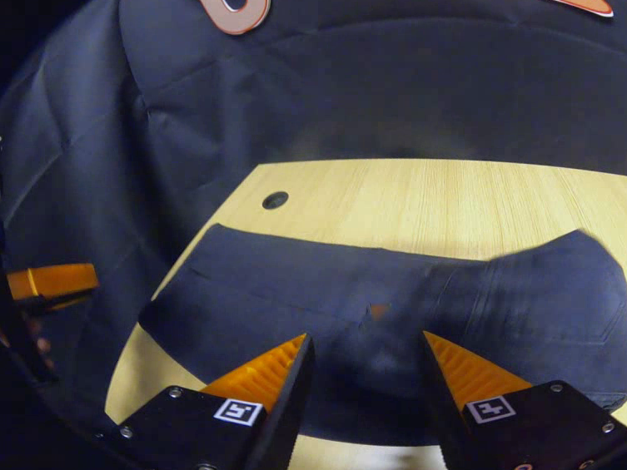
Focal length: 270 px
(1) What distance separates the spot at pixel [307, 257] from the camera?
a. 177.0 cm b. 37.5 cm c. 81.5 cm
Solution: b
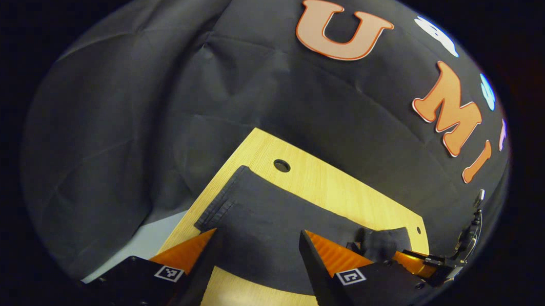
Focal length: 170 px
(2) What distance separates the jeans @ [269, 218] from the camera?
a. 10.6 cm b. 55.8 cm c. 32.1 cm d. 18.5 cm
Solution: c
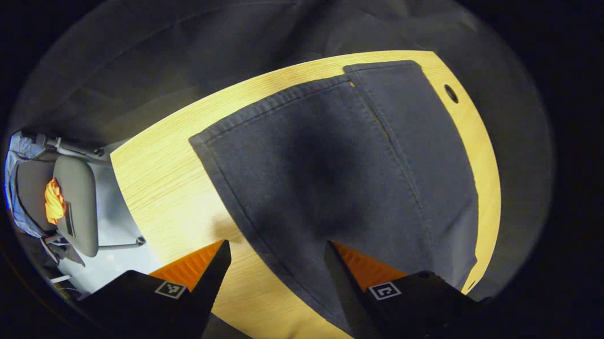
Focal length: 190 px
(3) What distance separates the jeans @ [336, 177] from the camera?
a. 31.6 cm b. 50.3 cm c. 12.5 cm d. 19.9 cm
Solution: d
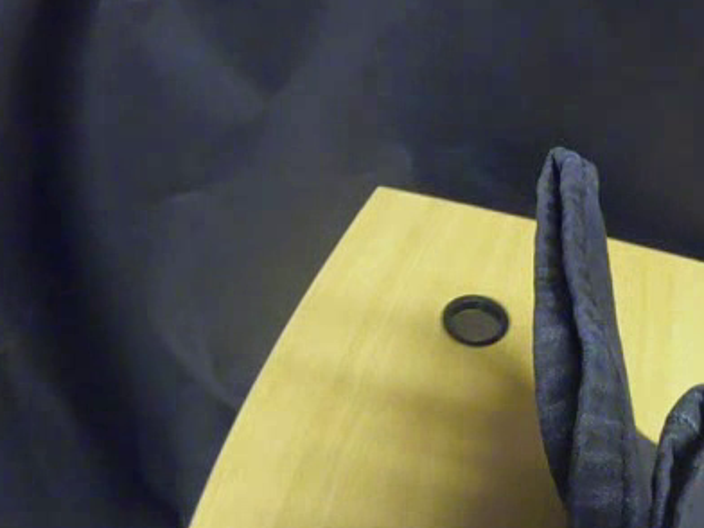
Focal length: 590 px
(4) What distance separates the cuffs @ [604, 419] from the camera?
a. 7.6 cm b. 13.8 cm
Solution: b
